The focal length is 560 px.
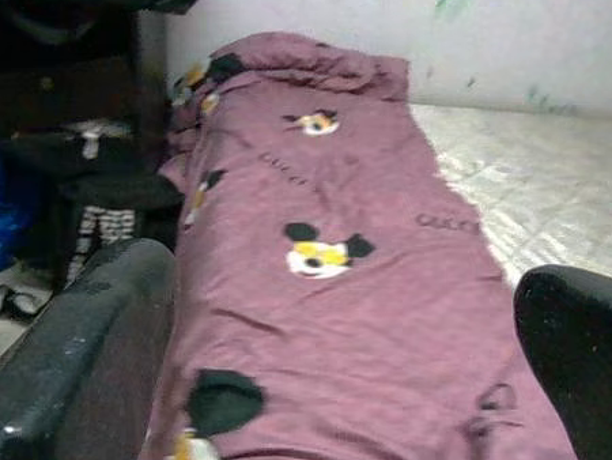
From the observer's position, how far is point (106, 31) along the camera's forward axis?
958mm

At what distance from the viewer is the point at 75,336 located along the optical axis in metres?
0.066

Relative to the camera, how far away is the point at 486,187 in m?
1.075

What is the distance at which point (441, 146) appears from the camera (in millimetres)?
1234

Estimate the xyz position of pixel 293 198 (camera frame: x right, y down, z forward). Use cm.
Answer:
(-2.2, -5.2, 91.1)

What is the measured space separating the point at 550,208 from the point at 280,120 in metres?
0.560

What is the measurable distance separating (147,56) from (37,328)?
1.093 m

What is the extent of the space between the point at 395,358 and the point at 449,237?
301 millimetres

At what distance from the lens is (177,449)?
0.561 metres

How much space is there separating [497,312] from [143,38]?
30.10 inches

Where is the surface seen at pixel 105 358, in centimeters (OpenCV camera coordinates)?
(-2.4, 1.6, 6.7)

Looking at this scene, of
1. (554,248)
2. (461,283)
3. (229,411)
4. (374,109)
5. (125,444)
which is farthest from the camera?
(374,109)

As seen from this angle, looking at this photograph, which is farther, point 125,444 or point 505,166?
point 505,166

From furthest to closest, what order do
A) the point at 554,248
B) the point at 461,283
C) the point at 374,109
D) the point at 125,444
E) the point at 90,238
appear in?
the point at 374,109 > the point at 90,238 > the point at 554,248 > the point at 461,283 > the point at 125,444

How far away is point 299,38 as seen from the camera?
134.0 centimetres

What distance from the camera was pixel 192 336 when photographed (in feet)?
2.163

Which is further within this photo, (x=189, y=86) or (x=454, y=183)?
(x=189, y=86)

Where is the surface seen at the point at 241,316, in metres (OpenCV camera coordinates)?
(-0.077, 0.103, 0.661)

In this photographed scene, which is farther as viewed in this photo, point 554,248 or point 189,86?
point 189,86

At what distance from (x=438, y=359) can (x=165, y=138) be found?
932mm

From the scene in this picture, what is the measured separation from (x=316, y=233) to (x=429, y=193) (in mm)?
245

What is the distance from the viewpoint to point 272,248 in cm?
79.2

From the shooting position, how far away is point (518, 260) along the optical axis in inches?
33.58
